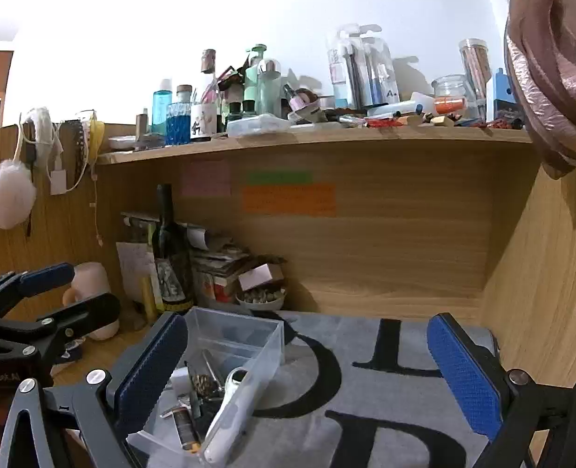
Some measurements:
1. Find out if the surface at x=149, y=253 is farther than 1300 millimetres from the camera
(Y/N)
N
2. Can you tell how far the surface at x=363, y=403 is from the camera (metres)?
0.329 metres
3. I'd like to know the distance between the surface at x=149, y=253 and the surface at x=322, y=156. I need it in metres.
0.404 metres
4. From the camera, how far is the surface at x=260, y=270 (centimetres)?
57.5 centimetres
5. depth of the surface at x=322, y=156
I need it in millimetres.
550 millimetres
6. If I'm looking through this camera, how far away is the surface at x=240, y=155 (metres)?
0.613 metres
